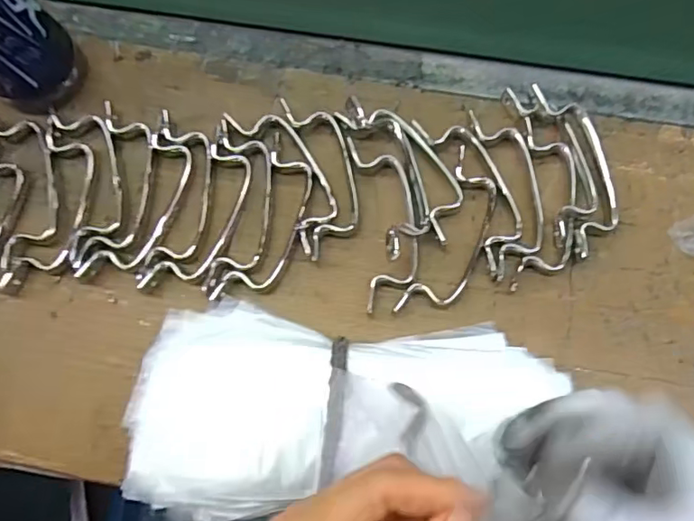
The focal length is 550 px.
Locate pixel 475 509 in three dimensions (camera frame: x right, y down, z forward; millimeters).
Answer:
(51, 99, 215)

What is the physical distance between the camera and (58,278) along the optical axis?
420 millimetres

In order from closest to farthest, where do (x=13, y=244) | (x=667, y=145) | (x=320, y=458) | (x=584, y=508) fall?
(x=584, y=508), (x=320, y=458), (x=667, y=145), (x=13, y=244)

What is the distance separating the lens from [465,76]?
421mm

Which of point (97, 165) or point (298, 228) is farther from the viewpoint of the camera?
point (97, 165)

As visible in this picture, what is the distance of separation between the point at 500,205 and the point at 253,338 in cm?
19.1

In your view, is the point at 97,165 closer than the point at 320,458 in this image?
No

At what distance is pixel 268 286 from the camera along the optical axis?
1.281 ft

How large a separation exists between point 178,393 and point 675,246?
0.342 meters

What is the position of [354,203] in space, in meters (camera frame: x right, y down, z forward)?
(0.006, -0.041, 0.398)

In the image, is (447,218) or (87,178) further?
(87,178)

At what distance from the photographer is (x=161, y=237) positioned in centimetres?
41.3

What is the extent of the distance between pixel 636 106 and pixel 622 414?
286mm

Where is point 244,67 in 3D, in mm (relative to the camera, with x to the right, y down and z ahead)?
(-80, -154, 452)

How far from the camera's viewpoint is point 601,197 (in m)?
0.370

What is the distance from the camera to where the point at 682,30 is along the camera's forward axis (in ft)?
2.495

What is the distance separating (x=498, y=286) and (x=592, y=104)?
0.164 m

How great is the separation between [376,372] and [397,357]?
0.018 metres

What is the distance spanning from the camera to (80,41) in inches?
18.70

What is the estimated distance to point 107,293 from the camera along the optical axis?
411 mm

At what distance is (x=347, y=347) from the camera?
0.355 metres

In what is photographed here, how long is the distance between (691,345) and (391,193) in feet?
0.754

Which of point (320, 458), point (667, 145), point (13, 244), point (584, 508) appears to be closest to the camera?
point (584, 508)
